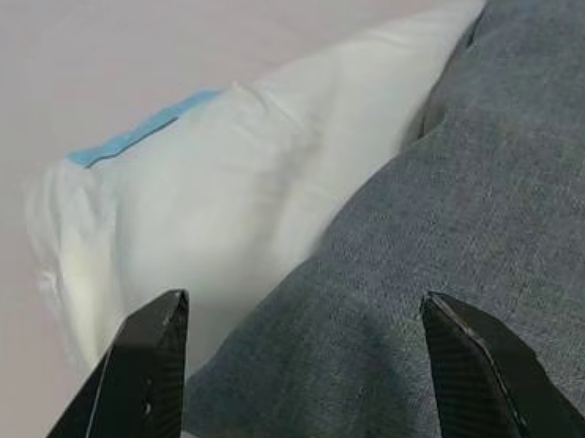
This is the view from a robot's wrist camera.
### Can you tell if the white duvet seen at (224, 196) is closer to the camera than the surface at (158, 341)?
no

### Camera distance of the surface at (322, 180)? Round it. Write numbers in words.
twenty-seven centimetres

### Between the surface at (78, 63) and the surface at (316, 123), which is nearer the lens?
the surface at (316, 123)

### Which one is farther, camera-wise: the surface at (270, 46) or the surface at (175, 232)?
the surface at (270, 46)

### Work out how far the surface at (164, 25) is from the camera's viewpoint. Round it. Write numbers in words.
thirty-eight centimetres

### Kindly provide the distance between the surface at (78, 63) and the white duvet seen at (224, 196). Round it. Write numbers in words.
seventeen centimetres

### I'd like to know the distance between the surface at (270, 46) and the surface at (175, 232). Round it. Write numbers in words.
sixteen centimetres

